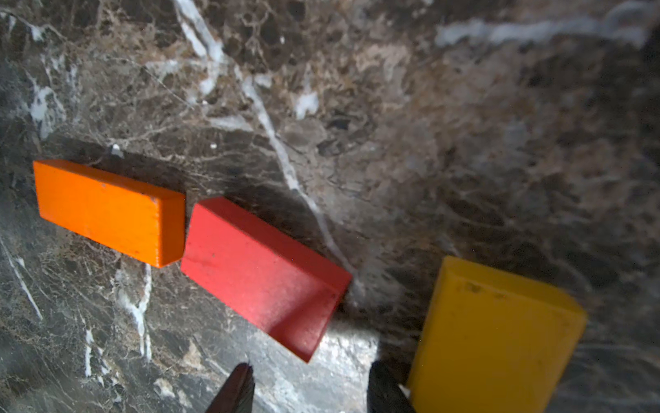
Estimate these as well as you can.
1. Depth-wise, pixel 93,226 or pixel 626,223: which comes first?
pixel 626,223
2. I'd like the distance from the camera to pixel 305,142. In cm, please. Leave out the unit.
9.5
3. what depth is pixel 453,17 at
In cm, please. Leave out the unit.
7.7
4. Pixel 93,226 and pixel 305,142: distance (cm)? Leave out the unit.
10.8
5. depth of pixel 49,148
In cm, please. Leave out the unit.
14.3
